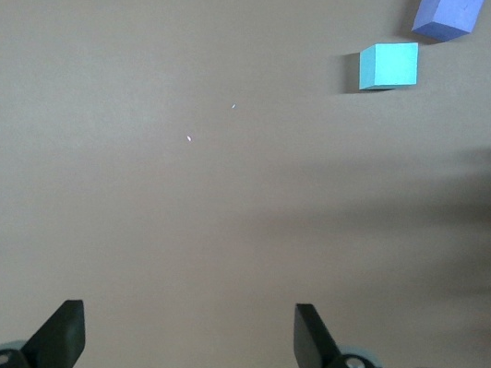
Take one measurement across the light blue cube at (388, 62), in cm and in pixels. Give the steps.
Real size ≈ 6.3 cm
Opposite edges: (388, 43), (388, 88)
Size in the image = 88 - 43 = 45 px
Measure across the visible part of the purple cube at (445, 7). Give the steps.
Real size ≈ 8.1 cm
Opposite edges: (422, 0), (476, 18)
Size in the image = sqrt((476 - 422)^2 + (18 - 0)^2) = 57 px
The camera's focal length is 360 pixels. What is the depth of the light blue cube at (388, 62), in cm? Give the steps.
Depth = focal length * real size / size in the image = 360 * 6.3 / 45 = 50.4 cm
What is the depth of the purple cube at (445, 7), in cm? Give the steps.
Depth = focal length * real size / size in the image = 360 * 8.1 / 57 = 51.2 cm
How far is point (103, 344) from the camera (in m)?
0.655
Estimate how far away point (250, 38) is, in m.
0.570
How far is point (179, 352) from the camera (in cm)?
65.6
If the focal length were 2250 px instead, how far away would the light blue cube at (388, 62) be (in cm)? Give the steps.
Depth = focal length * real size / size in the image = 2250 * 6.3 / 45 = 315.0 cm
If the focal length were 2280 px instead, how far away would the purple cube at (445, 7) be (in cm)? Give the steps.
Depth = focal length * real size / size in the image = 2280 * 8.1 / 57 = 324.0 cm
